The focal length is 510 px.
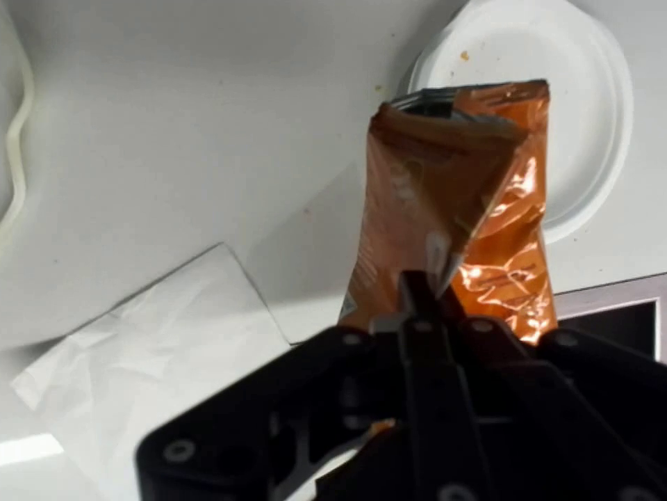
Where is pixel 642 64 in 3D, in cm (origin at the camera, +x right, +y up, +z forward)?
(19.4, 11.7, 32.4)

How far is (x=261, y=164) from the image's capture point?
266 mm

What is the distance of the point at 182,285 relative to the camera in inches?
10.28

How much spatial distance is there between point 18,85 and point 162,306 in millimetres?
121

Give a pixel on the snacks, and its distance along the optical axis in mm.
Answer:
(465,56), 288 mm

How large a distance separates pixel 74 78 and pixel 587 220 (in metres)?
0.30

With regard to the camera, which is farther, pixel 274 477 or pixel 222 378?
pixel 222 378

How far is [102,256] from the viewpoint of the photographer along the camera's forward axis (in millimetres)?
250

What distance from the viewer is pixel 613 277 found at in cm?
34.0

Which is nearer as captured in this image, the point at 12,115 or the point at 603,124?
the point at 12,115

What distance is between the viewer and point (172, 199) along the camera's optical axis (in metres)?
0.26

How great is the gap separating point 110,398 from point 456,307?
0.20 meters

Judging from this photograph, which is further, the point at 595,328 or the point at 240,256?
the point at 595,328

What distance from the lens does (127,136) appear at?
0.808ft

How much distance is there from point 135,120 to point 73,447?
167 mm

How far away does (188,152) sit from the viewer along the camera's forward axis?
0.26 metres

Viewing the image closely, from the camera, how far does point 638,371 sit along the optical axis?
10.9 cm

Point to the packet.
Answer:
[508,202]

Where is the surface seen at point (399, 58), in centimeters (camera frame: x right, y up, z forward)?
(3.6, 10.5, 28.0)

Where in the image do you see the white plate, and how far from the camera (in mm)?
(580, 105), 312 mm
